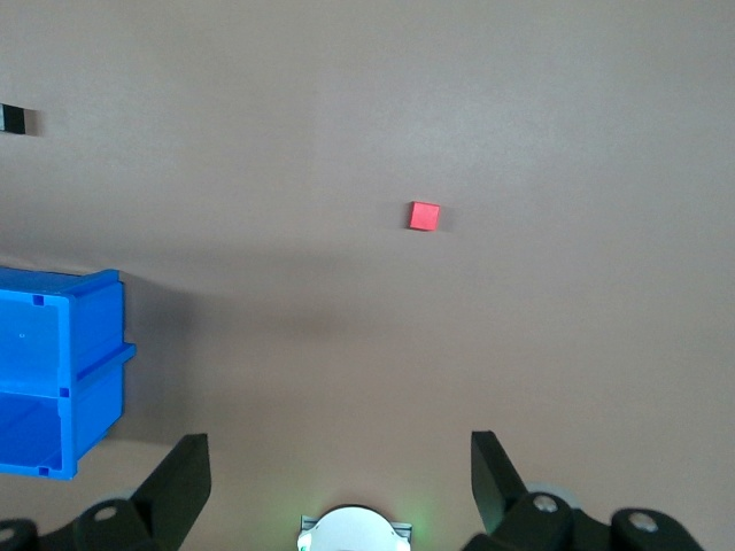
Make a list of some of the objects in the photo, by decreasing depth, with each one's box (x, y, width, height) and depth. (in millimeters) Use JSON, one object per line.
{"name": "red cube", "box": [409, 202, 31, 29], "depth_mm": 604}
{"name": "blue plastic bin", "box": [0, 267, 136, 213], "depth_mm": 529}

